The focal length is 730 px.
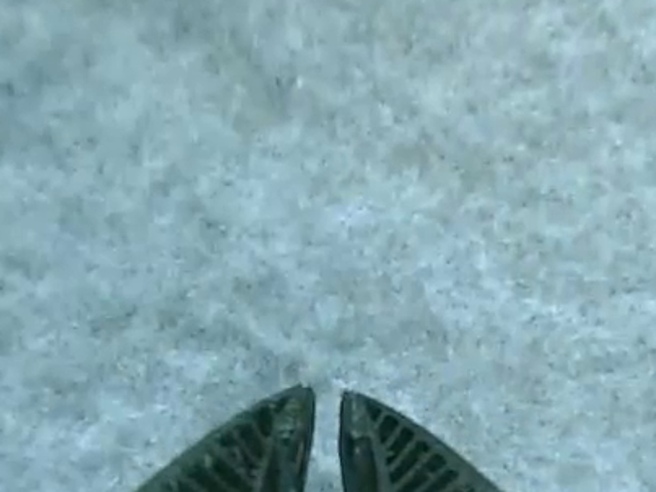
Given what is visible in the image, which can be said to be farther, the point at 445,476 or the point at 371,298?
the point at 371,298

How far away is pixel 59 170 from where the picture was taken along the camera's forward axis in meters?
0.141

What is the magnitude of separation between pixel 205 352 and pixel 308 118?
4.8cm

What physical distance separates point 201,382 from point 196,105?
5.2cm

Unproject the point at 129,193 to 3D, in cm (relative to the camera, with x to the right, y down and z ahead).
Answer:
(-3.7, -1.0, 14.0)

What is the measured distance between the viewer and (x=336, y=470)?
5.17 inches

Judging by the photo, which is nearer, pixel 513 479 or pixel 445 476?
pixel 445 476

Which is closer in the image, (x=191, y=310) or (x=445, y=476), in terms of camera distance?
(x=445, y=476)

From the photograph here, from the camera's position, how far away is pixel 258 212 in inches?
5.47

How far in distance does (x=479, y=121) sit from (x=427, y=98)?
0.036 feet

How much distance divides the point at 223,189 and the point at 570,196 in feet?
0.217

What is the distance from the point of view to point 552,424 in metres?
0.132

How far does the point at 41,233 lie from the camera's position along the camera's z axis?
0.139m

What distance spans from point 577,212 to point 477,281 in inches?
0.93

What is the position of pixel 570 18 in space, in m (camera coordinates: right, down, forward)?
(0.048, -0.045, 0.145)

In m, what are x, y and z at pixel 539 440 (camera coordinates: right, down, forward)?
(0.039, 0.036, 0.131)

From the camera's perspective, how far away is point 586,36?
0.472 feet

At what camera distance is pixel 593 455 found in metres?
0.131

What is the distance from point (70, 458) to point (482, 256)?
83 mm

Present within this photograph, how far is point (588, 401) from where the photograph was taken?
132 millimetres

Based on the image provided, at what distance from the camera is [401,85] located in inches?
5.61
